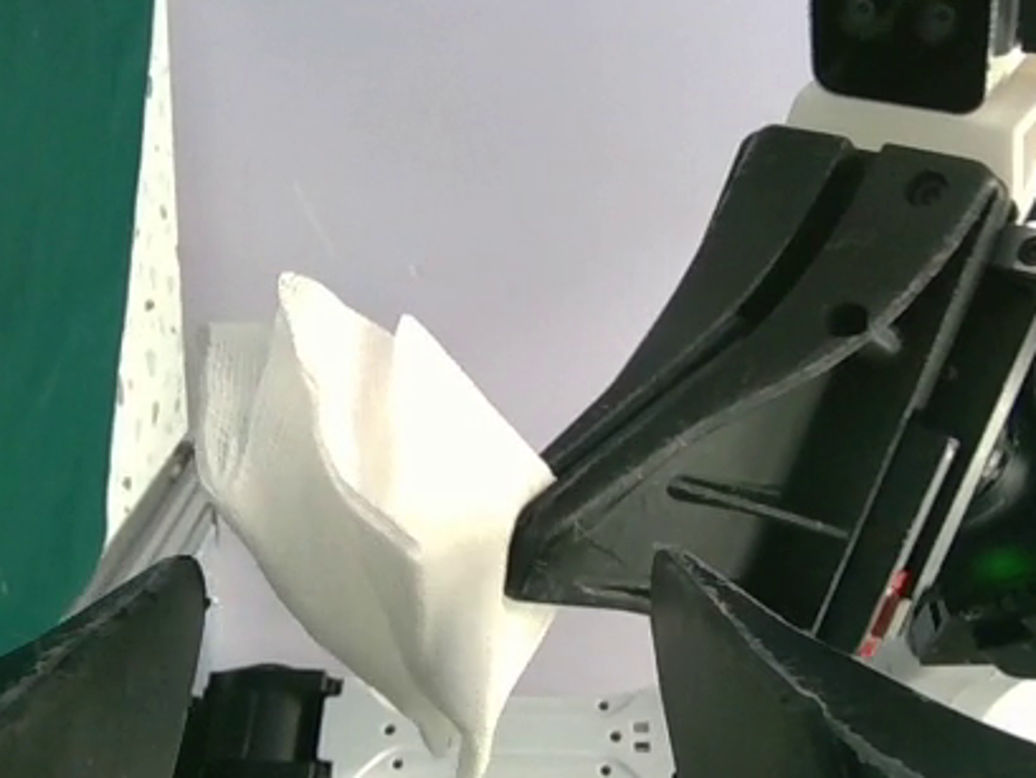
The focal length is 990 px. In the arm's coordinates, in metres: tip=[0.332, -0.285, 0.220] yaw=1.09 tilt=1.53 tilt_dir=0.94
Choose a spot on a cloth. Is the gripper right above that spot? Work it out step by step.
Cloth: at (373, 482)
Spot straight below the gripper: (428, 563)
Error right in the picture ≈ 0.005 m, after correcting for the viewing angle (in raw pixels, the point is left of the landing spot)
Error up in the picture ≈ 0.017 m
Picture right, in the arm's axes = (cos(yaw), sin(yaw)) = (cos(1.09), sin(1.09)) = (0.462, 0.887)
Picture up, in the arm's axes = (-sin(yaw), cos(yaw)) = (-0.887, 0.462)
Move = error right × picture right + error up × picture up = 0.005 × (0.462, 0.887) + 0.017 × (-0.887, 0.462) = (-0.013, 0.012) m
Target = tip + move = (0.332, -0.285) + (-0.013, 0.012) = (0.319, -0.273) m
Length of the move = √((-0.013)² + 0.012²) = 0.018 m
Lined up (within 0.02 m)? 0.018 < 0.02, so yes
